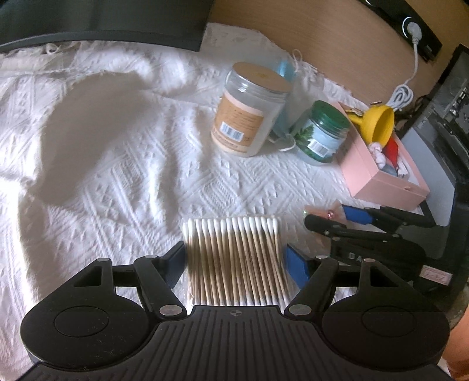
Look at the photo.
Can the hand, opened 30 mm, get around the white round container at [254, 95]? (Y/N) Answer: N
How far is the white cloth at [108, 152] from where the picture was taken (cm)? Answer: The camera is 20.2 cm from the white cloth at [108, 152].
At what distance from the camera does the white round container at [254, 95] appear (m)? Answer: Maybe 0.206 m.
